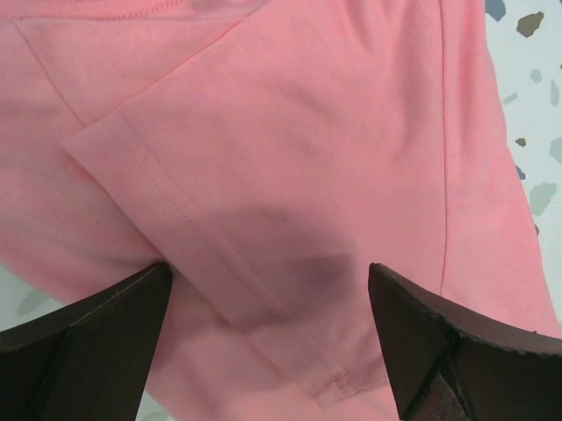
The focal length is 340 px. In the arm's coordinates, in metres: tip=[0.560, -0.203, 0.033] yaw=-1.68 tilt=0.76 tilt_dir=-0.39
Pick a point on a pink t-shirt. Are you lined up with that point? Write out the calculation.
Pink t-shirt: pixel (272, 146)
Where the gripper would land if lowered vertically: (265, 267)
Error right in the picture ≈ 0.003 m
Error up in the picture ≈ 0.053 m
Picture right, in the arm's axes = (cos(yaw), sin(yaw)) = (cos(-1.68), sin(-1.68)) = (-0.109, -0.994)
Picture up, in the arm's axes = (-sin(yaw), cos(yaw)) = (0.994, -0.109)
Move = error right × picture right + error up × picture up = 0.003 × (-0.109, -0.994) + 0.053 × (0.994, -0.109) = (0.052, -0.009) m
New position = tip + move = (0.560, -0.203) + (0.052, -0.009) = (0.612, -0.212) m
Distance to move = √(0.052² + (-0.009)²) = 0.053 m
Lined up (within 0.02 m)? 0.053 ≥ 0.02, so no
